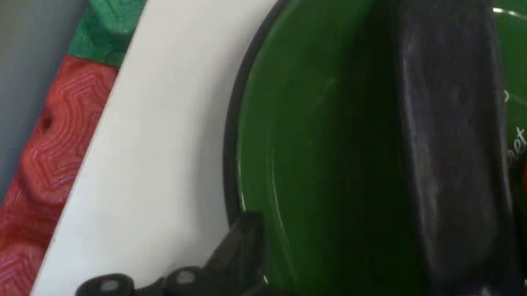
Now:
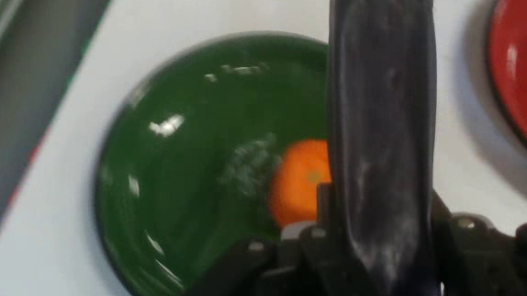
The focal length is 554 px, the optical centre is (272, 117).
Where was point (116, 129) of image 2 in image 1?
[252, 65]
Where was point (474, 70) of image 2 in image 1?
out of view
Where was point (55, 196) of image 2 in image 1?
[143, 178]
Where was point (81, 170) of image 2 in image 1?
[184, 134]
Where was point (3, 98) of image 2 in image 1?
[6, 10]
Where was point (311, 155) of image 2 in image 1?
out of view
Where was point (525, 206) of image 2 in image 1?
out of view
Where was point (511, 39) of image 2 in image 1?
out of view
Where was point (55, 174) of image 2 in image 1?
[140, 139]
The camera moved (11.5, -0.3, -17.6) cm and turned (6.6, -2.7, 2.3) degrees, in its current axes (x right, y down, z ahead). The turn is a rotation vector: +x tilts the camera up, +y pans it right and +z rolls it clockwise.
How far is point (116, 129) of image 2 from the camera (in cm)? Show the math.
Match in image 1: (252, 65)
Lens distortion: small
Without the rotation = (252, 65) rotated by (-6.6, 2.7, -2.3) degrees = (277, 129)
Parallax in x = 277 - 116 = 161 px
Pixels from centre = 277 - 272 = 5 px
Depth = (focal length · move right - pixels from centre · move ahead) / parallax = (554 · 11.5 - 5 · (-17.6)) / 161 = (6371 - (-88)) / 161 = 6459 / 161 = 40.1 cm
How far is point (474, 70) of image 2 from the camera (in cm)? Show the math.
Match in image 1: out of view, so can't triangulate
Depth ≈ 44.4 cm
